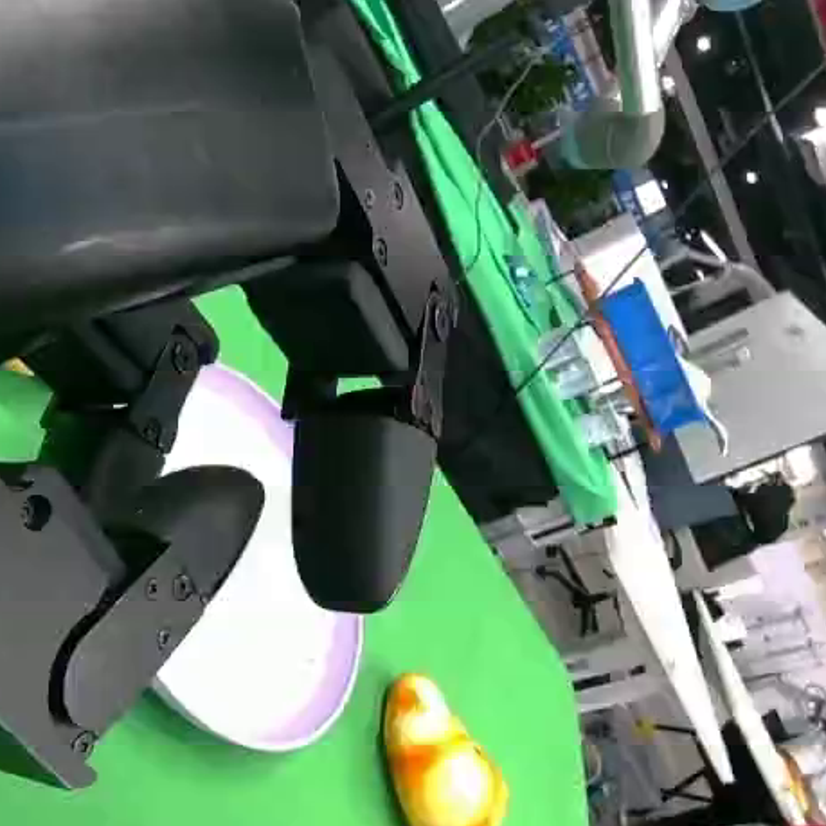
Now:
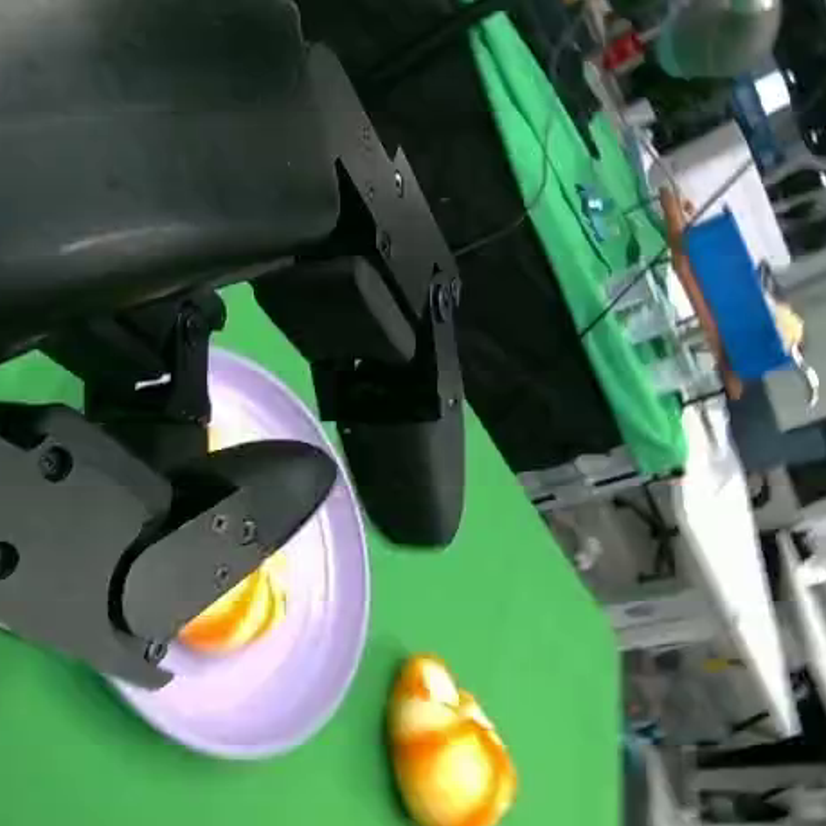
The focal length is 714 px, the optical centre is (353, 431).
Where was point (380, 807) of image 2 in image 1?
[382, 820]
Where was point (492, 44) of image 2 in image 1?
[427, 126]
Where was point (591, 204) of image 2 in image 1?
[517, 272]
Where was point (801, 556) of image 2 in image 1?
[715, 615]
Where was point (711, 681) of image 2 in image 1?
[640, 746]
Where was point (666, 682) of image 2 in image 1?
[601, 749]
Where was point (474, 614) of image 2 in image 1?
[448, 641]
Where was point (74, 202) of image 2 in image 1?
on the gripper
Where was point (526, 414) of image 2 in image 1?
[466, 469]
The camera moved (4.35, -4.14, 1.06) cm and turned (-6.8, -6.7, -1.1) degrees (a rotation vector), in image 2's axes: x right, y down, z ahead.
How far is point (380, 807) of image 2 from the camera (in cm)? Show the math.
Same point in image 1: (382, 820)
Lens distortion: small
Corrected for the turn = (382, 820) rotated by (6.8, 6.7, 1.1) degrees = (456, 721)
Shift in y = 721 - 807 = -86 px
Pixels from centre = 721 - 431 = 290 px
Depth = (focal length × move down - pixels from centre × move ahead) / shift = (714 × (-4.14) - 290 × 1.06) / (-86) = (-2955.96 - 307.4) / (-86) = -3263.36 / (-86) = 37.9 cm
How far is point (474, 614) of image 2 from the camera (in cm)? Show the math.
Same point in image 1: (448, 641)
Lens distortion: small
Corrected for the turn = (448, 641) rotated by (6.8, 6.7, 1.1) degrees = (528, 558)
Shift in y = 558 - 614 = -56 px
Pixels from centre = 558 - 431 = 127 px
Depth = (focal length × move down - pixels from centre × move ahead) / shift = (714 × (-4.14) - 127 × 1.06) / (-56) = (-2955.96 - 134.62) / (-56) = -3090.58 / (-56) = 55.2 cm
